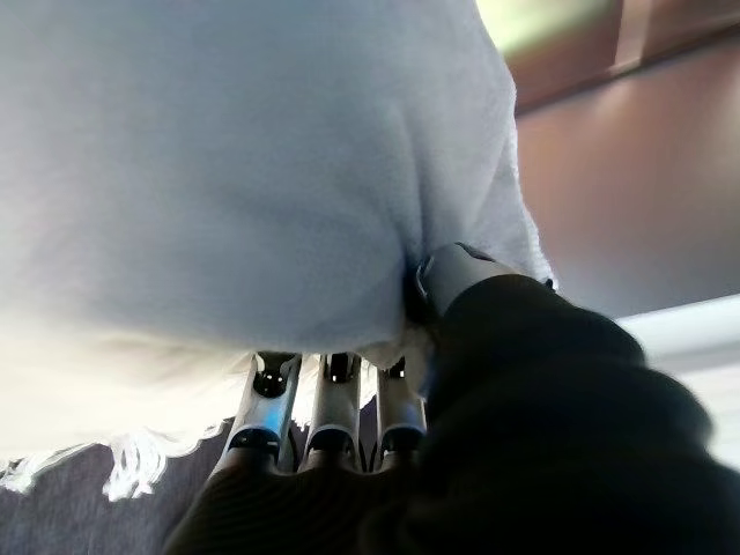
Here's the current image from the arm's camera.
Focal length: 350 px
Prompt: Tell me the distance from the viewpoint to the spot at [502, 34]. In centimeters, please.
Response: 96.7 cm or so.

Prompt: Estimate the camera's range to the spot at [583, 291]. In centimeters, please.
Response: Looks like 84.9 cm.

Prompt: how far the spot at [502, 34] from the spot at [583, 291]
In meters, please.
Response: That's roughly 0.724 m.

